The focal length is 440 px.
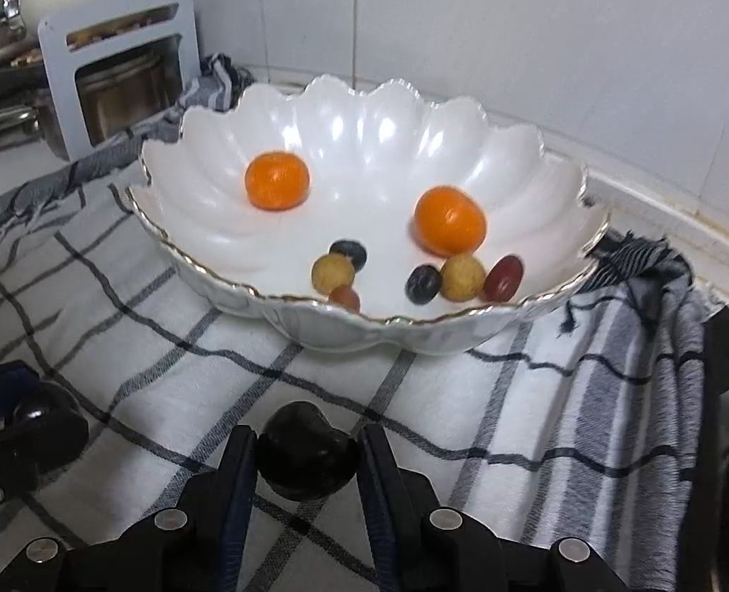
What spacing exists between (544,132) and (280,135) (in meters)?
0.224

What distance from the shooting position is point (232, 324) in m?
0.229

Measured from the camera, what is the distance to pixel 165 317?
0.228 meters

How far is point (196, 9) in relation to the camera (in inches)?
15.83

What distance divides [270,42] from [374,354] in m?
0.362

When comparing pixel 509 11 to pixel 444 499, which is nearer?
pixel 444 499

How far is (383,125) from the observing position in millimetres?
350

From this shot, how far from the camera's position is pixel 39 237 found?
0.269 meters

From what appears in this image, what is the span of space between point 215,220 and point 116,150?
0.553ft

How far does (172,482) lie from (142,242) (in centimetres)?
18.3

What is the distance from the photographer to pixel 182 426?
181 millimetres

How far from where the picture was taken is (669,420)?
15.6 cm

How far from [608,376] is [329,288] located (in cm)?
16.0

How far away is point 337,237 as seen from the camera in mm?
282

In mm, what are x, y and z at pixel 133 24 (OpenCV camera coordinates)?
(-222, -284, 336)

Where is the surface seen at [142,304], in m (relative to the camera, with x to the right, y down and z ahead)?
(-0.131, 0.004, 0.235)

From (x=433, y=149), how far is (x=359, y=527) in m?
0.289

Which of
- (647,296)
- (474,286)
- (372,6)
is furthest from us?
(372,6)

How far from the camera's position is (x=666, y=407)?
0.163m

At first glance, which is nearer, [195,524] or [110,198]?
[195,524]

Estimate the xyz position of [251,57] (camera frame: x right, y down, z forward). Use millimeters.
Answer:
(-117, -267, 421)

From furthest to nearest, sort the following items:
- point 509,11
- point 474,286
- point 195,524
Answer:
1. point 509,11
2. point 474,286
3. point 195,524

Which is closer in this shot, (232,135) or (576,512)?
(576,512)
